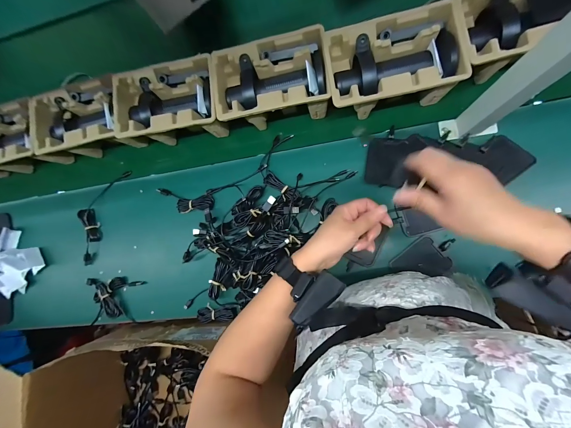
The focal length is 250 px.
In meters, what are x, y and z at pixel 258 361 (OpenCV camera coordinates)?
(-0.032, 0.172, 0.295)

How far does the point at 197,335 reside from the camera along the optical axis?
0.48 m

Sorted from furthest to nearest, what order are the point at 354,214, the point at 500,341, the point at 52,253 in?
the point at 52,253 → the point at 354,214 → the point at 500,341

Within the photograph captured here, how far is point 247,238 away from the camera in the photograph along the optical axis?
54.4 cm

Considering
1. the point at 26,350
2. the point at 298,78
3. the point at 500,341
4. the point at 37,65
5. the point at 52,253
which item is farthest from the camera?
the point at 37,65

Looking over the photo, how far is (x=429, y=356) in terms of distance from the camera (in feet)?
0.59

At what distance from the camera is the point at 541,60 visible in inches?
11.85

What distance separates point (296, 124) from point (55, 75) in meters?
1.29

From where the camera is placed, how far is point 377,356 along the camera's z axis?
0.617ft

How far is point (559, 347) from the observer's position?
0.539 ft

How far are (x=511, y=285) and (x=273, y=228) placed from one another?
37.4cm

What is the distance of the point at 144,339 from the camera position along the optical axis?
0.48 meters

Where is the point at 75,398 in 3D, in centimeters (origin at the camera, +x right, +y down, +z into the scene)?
(-42.4, 37.4, 51.3)

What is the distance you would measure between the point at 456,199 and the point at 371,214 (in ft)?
0.33

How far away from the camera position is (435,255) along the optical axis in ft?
1.62

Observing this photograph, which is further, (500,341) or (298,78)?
(298,78)

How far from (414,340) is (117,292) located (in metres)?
0.66

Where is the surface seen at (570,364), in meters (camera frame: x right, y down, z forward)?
(0.169, 0.089, 0.151)

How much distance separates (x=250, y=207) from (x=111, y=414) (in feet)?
1.95

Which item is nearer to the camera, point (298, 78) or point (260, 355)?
point (260, 355)

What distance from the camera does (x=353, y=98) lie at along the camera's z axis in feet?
1.47

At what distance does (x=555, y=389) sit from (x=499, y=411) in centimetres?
3.3

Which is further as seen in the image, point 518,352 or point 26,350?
point 26,350
